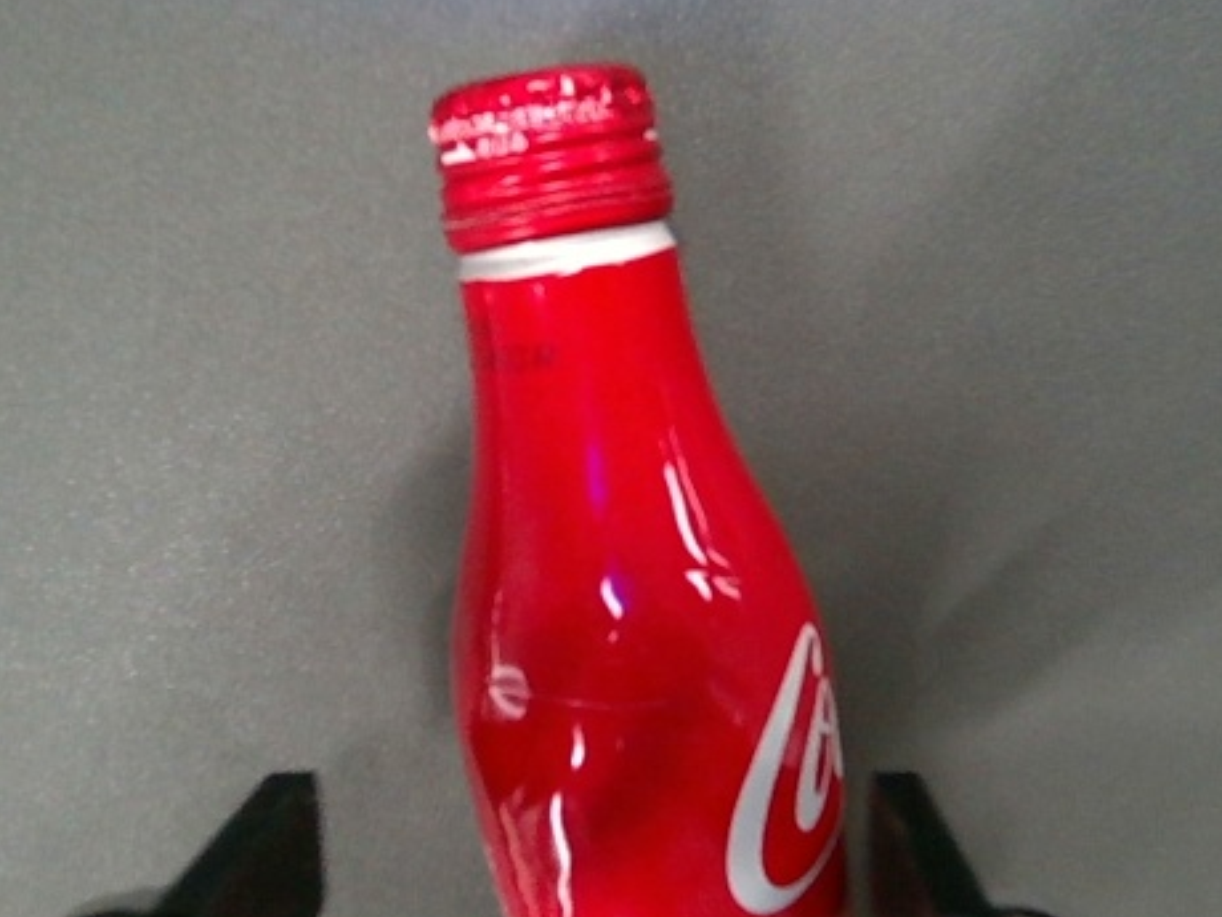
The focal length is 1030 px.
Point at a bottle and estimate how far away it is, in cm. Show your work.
Location: (644, 692)
Edge pixels: (458, 603), (796, 560)
Size in pixels = √((796 - 458)² + (603 - 560)²) = 341 px
Real size ≈ 4.2 cm
Distance from the camera = focal length · real size / size in pixels = 1030 · 4.2 / 341 = 12.7 cm
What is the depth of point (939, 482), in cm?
16.1
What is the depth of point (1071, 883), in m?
0.178
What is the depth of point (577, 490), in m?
0.116
